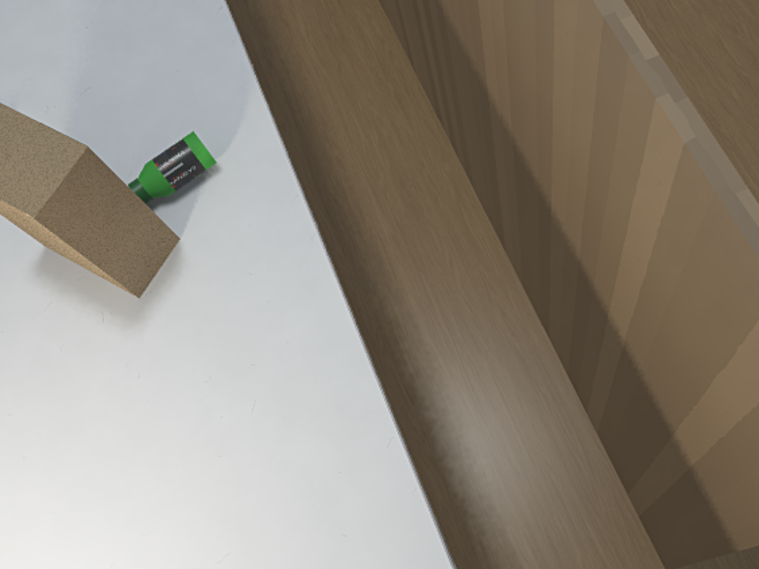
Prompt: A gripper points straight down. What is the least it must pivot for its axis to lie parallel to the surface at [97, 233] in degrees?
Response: 0 deg.

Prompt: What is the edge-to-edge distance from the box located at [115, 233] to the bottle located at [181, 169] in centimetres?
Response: 1.2 cm.

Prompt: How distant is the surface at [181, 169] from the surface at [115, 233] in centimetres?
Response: 13.4 cm.

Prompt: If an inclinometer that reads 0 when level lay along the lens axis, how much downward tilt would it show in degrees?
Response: 67 deg.

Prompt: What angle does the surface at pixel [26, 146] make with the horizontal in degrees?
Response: 0 deg.

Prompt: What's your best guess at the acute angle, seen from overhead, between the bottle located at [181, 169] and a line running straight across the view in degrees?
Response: 36 deg.

